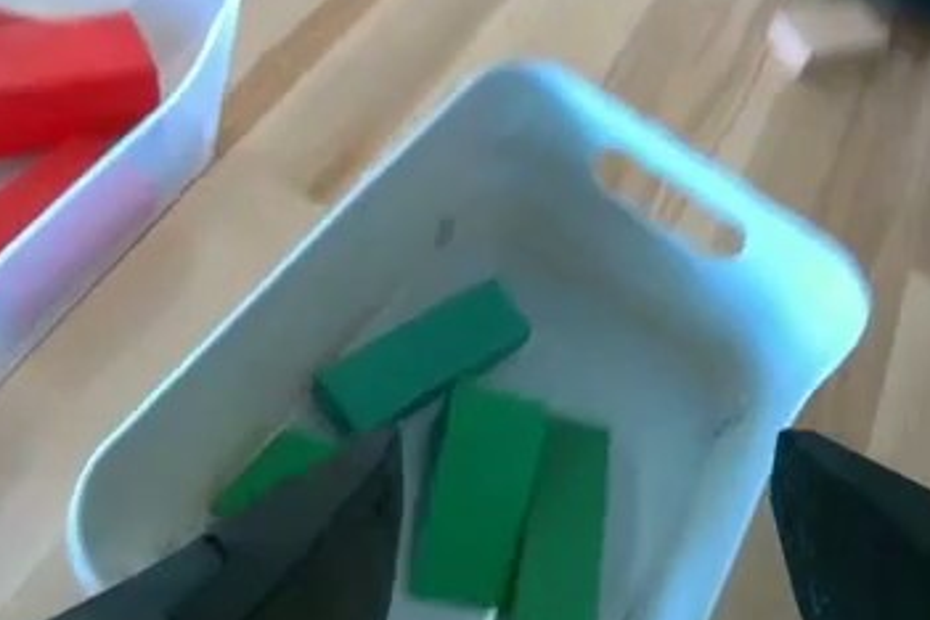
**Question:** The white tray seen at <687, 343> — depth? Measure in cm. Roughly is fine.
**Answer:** 32 centimeters.

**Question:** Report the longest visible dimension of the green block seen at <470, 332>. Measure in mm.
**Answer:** 73 millimeters.

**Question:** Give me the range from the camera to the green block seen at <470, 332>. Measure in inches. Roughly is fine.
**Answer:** 11 inches.

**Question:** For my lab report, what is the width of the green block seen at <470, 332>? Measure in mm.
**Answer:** 25 millimeters.

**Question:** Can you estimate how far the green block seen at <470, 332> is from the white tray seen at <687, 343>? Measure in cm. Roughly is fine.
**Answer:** 8 centimeters.

